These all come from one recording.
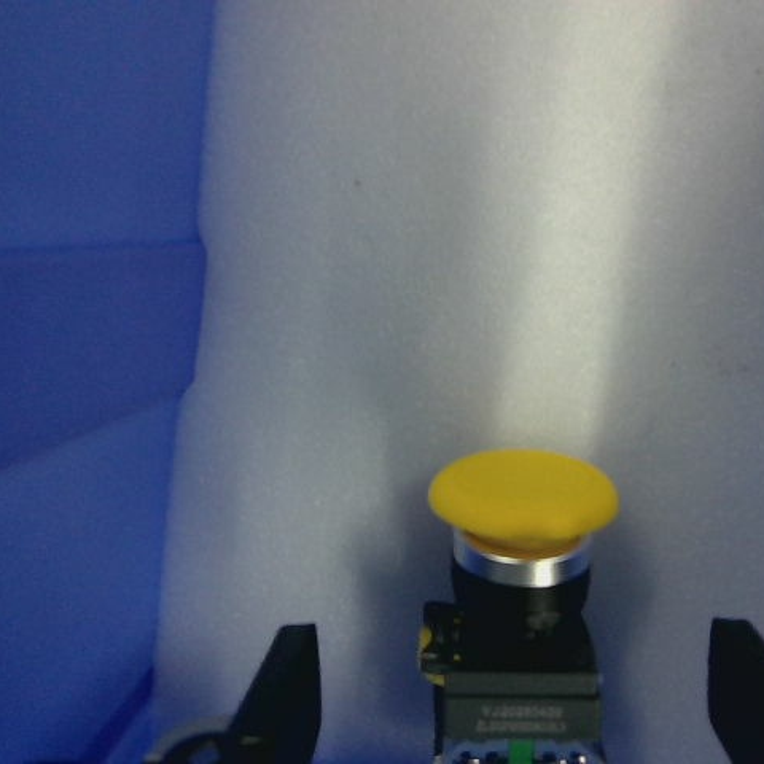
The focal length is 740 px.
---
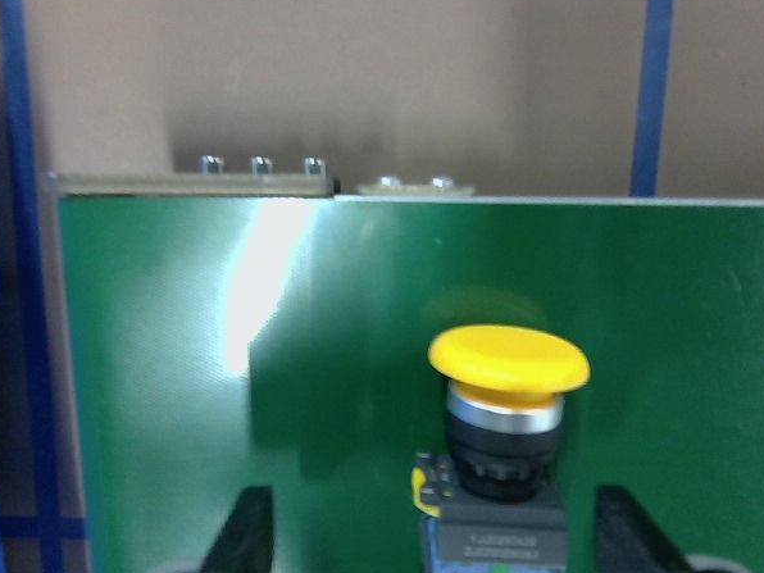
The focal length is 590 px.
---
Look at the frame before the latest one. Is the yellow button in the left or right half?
Right.
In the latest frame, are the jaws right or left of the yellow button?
Left.
